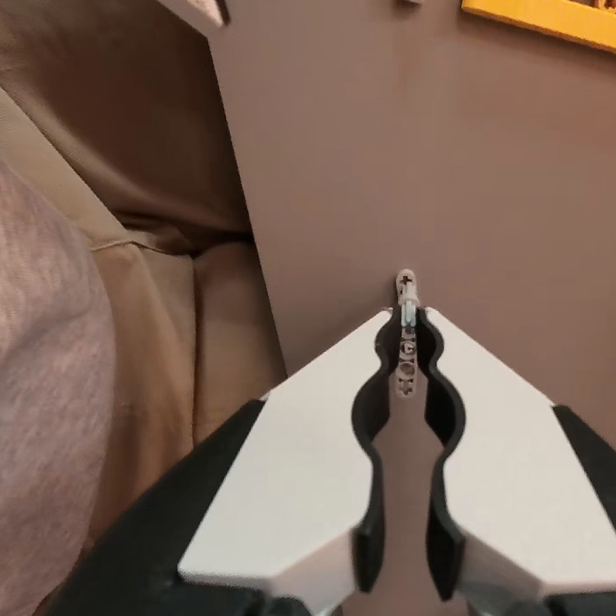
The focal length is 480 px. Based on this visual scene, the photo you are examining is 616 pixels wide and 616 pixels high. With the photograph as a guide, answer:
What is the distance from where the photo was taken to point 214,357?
279 mm

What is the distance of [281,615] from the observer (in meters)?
0.057

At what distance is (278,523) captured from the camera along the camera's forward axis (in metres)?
0.071

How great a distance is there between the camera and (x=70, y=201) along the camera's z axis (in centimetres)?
24.5

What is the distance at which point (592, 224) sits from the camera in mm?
161

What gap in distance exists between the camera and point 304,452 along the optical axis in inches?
3.27

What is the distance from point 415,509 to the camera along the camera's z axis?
22.0 centimetres

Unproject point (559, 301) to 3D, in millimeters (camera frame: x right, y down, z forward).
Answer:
(100, -3, 173)

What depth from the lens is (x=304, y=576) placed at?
6.4cm

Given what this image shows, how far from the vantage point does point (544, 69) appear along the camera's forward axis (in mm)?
149
